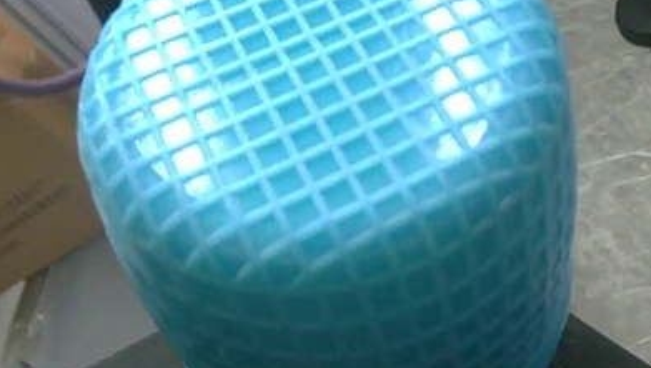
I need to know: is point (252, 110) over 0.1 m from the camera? no
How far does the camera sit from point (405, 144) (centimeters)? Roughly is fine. approx. 6 cm
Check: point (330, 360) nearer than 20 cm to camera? yes
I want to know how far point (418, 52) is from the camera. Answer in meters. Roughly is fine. approx. 0.06 m
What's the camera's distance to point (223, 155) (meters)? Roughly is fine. approx. 0.06 m
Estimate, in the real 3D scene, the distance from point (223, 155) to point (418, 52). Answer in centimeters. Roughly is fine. approx. 2 cm
